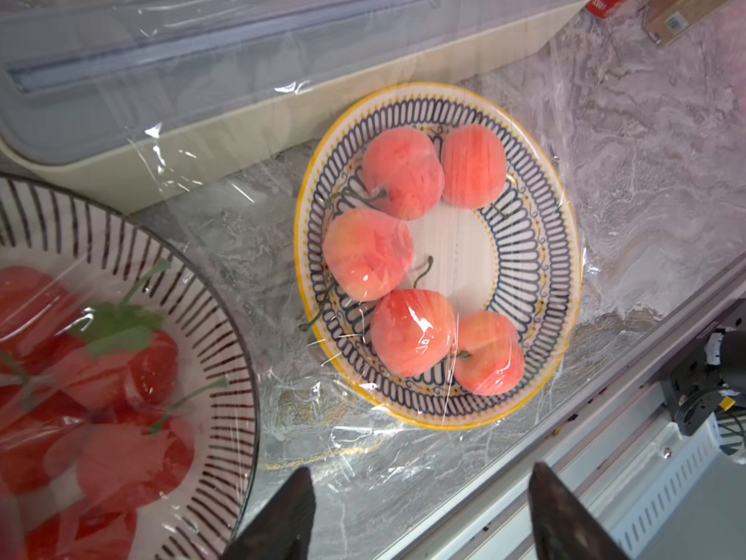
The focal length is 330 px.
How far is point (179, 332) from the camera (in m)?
0.162
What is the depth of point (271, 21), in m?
0.159
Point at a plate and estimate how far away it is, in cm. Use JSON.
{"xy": [504, 250], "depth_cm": 26.0}
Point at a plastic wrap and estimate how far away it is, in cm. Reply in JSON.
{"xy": [609, 118], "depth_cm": 34.6}
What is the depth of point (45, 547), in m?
0.120
